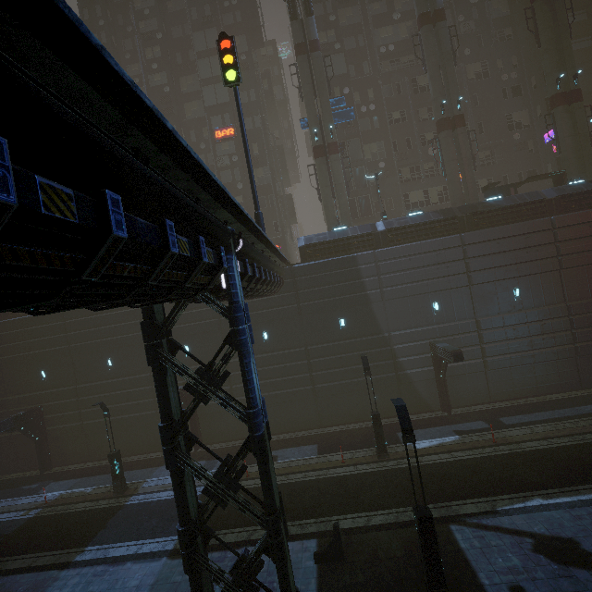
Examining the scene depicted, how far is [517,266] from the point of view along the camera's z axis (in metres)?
20.3

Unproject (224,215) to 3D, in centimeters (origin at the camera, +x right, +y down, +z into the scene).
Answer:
(-194, -216, 801)

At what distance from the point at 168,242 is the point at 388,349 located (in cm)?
1888

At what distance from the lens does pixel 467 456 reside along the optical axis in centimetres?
1523

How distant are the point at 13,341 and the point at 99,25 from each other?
1371 inches

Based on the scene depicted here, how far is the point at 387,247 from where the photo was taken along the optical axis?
21.3 m

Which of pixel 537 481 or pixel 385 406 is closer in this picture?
pixel 537 481

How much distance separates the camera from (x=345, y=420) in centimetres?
2139

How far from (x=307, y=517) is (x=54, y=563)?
445 inches

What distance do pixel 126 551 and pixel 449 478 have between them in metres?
14.8

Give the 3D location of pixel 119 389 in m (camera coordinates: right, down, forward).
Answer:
(-13.38, 7.13, 22.47)

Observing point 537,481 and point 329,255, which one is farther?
point 329,255

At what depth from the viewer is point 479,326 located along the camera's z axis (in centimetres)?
2052

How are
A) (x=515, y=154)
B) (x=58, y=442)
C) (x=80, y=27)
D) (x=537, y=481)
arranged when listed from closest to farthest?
(x=80, y=27) → (x=537, y=481) → (x=58, y=442) → (x=515, y=154)

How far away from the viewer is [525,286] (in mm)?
20438

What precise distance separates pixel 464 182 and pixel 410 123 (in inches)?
444

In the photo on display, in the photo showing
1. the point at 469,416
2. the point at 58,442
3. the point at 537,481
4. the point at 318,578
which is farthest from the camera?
the point at 58,442

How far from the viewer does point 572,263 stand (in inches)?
787

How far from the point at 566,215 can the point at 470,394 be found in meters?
13.8

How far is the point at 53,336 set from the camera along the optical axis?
74.9 ft

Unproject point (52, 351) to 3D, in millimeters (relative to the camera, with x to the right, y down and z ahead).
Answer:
(-18759, 4236, 22781)

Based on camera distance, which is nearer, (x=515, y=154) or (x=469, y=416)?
(x=469, y=416)

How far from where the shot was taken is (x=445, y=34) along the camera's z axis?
24.7 metres
